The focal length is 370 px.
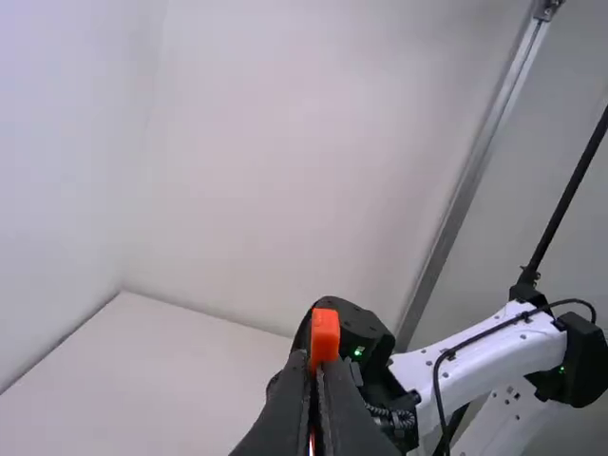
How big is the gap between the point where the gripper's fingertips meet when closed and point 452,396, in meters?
0.321

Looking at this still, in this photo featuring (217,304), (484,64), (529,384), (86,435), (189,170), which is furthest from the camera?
(217,304)

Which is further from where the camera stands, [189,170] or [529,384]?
[189,170]

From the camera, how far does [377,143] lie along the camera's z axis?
0.899 metres

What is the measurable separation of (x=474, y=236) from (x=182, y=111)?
2.578 ft

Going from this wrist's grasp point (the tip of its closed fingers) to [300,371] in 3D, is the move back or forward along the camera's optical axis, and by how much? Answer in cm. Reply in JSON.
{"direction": "back", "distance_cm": 1.8}

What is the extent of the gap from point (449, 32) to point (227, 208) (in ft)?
2.190

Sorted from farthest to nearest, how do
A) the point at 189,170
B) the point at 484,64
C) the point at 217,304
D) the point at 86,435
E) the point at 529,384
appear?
the point at 217,304
the point at 189,170
the point at 484,64
the point at 86,435
the point at 529,384

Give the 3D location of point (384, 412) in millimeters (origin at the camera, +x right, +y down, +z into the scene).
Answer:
(61, 154, 313)

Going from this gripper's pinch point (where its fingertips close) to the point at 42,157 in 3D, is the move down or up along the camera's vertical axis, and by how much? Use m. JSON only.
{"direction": "up", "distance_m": 0.155}

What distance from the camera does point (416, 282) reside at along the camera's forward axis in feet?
3.209

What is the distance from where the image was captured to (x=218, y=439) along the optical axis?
0.672m

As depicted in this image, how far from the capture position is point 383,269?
984mm

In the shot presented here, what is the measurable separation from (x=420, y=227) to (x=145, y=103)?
73.8cm

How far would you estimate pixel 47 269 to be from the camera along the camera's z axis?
68.9 centimetres

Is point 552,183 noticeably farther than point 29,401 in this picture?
Yes

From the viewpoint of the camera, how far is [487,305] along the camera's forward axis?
97.4 centimetres

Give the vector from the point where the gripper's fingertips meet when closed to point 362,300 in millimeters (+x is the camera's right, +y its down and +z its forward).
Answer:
(136, 154, 916)

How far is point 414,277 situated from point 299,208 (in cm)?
35.6

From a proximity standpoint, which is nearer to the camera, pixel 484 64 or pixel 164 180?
pixel 484 64

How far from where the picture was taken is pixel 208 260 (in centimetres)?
100.2

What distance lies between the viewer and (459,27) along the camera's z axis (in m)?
0.819

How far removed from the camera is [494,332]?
0.386 meters

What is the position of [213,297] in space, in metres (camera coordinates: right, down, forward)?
(-0.276, 0.185, 1.032)

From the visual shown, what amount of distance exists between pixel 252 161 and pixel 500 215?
630mm

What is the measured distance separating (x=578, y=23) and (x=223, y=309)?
1.081 meters

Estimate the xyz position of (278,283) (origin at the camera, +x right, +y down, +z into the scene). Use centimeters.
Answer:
(-9.1, 14.1, 101.0)
